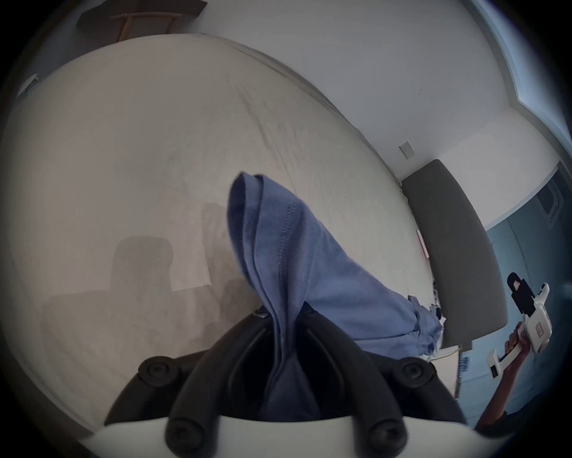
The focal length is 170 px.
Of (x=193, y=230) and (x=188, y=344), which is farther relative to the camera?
(x=193, y=230)

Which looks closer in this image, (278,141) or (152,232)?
(152,232)

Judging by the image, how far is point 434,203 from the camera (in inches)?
39.95

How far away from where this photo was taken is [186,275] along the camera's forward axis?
4.54 inches

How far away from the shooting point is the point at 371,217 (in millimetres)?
406

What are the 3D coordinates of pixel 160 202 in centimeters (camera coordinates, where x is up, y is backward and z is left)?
(2.4, -12.2, 11.1)

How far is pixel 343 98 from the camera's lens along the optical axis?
3.119 feet

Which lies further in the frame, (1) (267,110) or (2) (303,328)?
(1) (267,110)

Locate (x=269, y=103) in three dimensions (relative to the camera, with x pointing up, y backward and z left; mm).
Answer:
(308, -340, 41)

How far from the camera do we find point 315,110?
0.577 m

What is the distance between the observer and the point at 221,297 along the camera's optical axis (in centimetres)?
12.5

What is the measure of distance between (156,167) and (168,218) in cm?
5.9

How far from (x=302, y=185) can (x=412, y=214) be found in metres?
1.342

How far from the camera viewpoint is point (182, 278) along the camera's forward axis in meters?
0.112

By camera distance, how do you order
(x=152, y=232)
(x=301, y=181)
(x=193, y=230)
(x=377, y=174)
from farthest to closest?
(x=377, y=174)
(x=301, y=181)
(x=193, y=230)
(x=152, y=232)

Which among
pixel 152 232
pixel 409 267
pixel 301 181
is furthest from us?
pixel 409 267

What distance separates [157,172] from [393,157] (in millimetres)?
1695

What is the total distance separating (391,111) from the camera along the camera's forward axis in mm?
933

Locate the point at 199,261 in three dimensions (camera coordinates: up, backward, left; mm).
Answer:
(-27, -126, 71)

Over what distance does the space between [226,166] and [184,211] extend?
0.079 meters

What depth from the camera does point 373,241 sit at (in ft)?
1.145

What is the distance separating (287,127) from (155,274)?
360 mm

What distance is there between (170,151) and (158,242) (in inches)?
4.06
